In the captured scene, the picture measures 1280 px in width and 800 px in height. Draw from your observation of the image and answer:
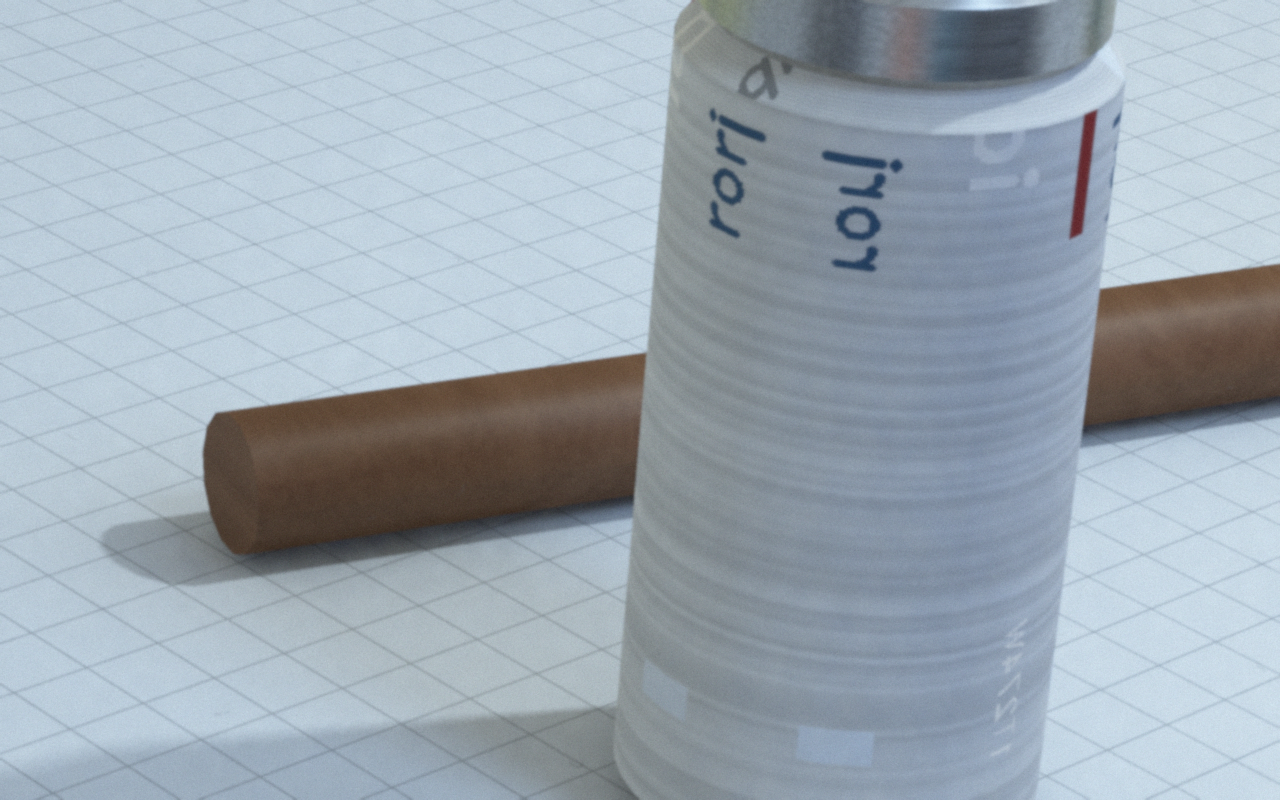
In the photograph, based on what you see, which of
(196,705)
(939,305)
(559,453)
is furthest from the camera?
(559,453)

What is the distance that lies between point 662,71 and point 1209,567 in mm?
240

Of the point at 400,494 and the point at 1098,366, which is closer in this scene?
the point at 400,494

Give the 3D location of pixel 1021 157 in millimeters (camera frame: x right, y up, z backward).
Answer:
(55, 35, -741)

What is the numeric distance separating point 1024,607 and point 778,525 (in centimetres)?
4.3

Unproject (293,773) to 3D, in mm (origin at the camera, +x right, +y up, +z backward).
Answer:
(-55, -59, -812)

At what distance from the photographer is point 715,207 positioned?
0.753 meters

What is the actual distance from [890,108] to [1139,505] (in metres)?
0.205

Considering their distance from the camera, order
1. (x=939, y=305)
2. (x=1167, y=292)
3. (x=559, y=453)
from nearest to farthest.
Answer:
(x=939, y=305) → (x=559, y=453) → (x=1167, y=292)

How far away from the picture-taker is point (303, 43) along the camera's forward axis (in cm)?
109.8

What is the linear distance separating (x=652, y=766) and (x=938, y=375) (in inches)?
3.37

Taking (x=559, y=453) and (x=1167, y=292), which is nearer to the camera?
(x=559, y=453)

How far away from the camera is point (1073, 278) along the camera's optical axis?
2.492 feet

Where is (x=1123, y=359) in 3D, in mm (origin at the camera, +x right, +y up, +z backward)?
(88, 7, -938)

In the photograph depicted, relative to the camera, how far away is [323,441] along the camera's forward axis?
869 mm

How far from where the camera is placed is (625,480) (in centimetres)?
89.8

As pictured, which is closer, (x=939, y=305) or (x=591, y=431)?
(x=939, y=305)

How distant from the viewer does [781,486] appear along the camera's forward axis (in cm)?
76.2

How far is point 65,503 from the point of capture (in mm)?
892

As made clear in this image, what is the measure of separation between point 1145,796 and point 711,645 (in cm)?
8.9

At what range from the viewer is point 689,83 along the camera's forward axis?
75.4 centimetres

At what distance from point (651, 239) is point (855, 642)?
0.847ft

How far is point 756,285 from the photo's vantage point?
0.752m
